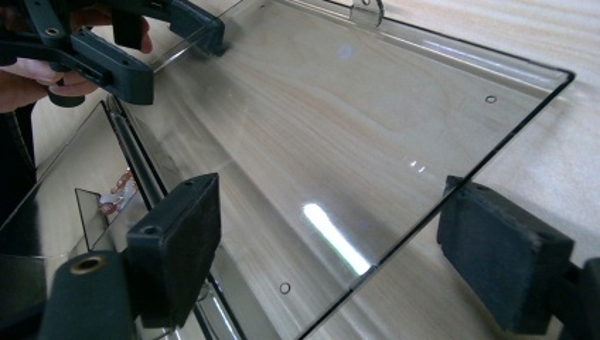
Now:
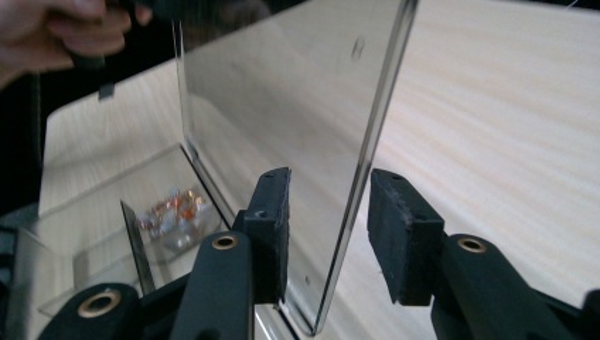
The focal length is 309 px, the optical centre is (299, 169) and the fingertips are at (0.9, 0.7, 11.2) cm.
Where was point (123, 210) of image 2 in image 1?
[78, 201]
